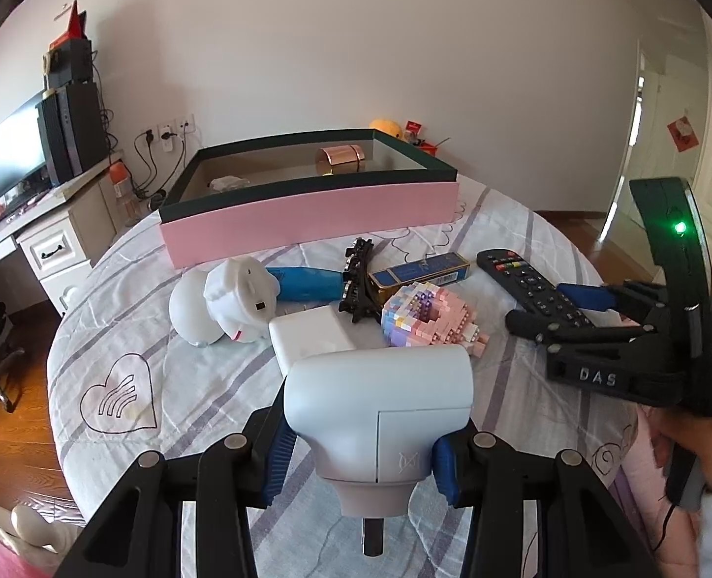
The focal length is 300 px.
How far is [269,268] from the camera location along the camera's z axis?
0.707ft

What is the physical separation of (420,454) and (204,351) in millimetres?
145

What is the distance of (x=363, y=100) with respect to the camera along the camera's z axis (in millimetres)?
1214

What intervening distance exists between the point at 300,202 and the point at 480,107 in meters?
1.652

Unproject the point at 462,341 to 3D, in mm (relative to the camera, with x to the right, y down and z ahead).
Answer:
(59, 29, 159)

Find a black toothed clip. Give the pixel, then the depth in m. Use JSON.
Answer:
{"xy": [359, 281], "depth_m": 0.209}

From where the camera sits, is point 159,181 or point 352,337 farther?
point 159,181

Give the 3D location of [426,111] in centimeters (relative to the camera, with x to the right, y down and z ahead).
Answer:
(35.7, -90.7, 132.6)

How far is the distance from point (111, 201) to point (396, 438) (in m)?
1.291

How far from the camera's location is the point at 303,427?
81mm

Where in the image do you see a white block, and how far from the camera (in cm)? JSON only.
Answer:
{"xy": [310, 335], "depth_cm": 15.6}

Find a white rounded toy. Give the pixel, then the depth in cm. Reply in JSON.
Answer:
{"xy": [226, 301], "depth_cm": 14.9}

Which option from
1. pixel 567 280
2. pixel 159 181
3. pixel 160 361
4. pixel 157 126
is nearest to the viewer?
pixel 160 361

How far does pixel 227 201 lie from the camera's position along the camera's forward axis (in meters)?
0.224

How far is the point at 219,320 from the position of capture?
0.157 metres

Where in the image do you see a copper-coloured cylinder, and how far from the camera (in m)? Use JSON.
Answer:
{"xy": [342, 161], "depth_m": 0.357}

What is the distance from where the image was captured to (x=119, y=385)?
0.461 ft

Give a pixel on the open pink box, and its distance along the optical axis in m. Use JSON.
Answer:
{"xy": [310, 217], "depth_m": 0.257}

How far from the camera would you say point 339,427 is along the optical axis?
0.259 ft

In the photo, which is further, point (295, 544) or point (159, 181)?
point (159, 181)

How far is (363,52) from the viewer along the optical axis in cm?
106.0

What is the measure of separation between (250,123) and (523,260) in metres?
1.288
